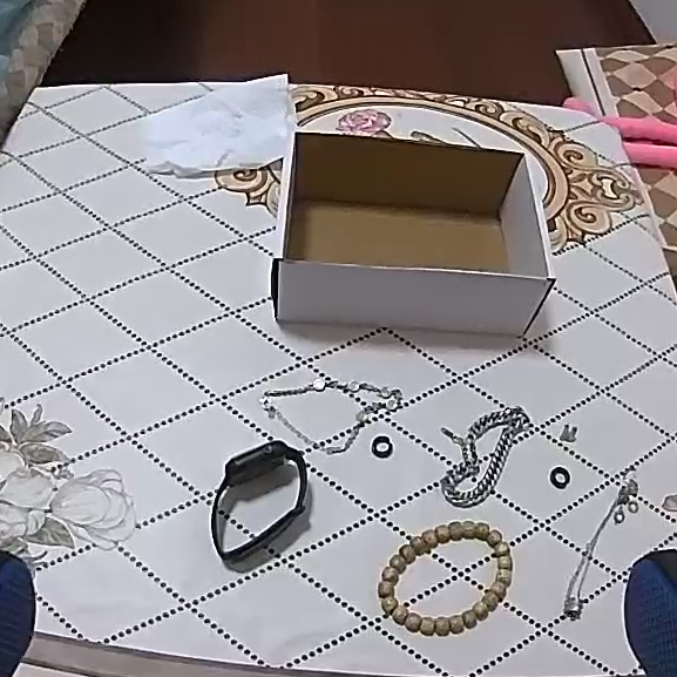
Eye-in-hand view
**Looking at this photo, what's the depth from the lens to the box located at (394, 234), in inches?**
It's roughly 21.5 in from the lens.

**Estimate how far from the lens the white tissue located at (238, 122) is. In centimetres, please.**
About 59.3 cm from the camera.

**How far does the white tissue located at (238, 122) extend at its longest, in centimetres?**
close to 13.2 cm

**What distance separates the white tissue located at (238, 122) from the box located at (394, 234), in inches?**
Close to 6.8 in.

